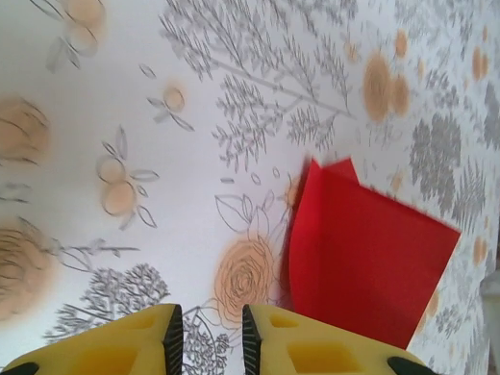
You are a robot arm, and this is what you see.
How far must you still advance to be level with the red paper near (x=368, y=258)? Roughly is fine.
85 millimeters
In order to align with the red paper, should the arm translate left or right?
right
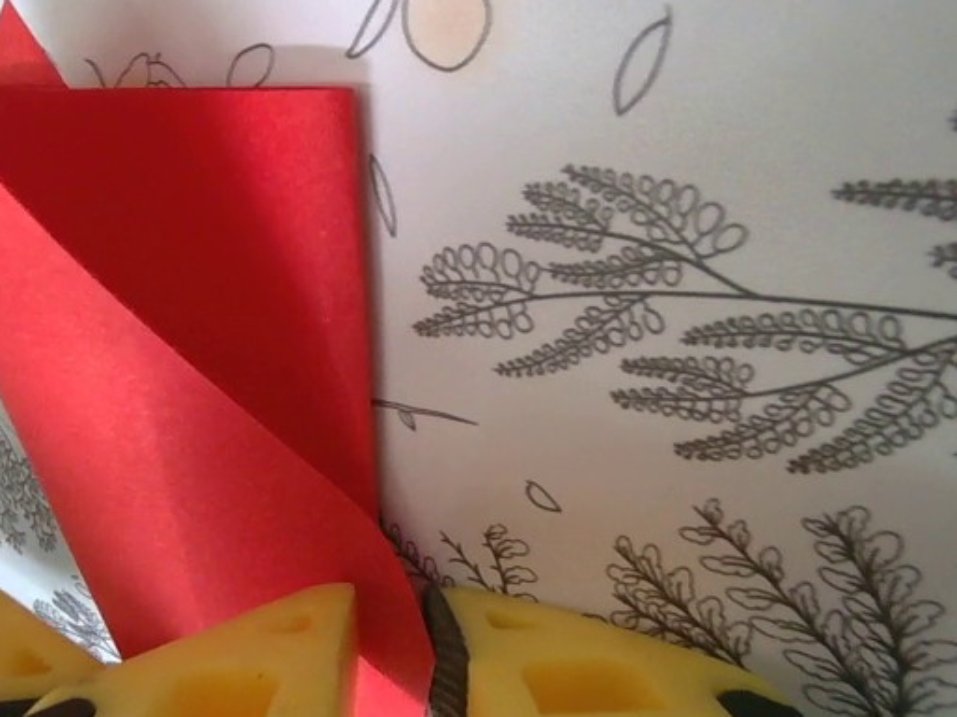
How far must you still advance to be level with the red paper near (x=152, y=251)? Roughly is fine.
11 millimeters
In order to align with the red paper near (x=152, y=251), should the arm translate left or right?
left
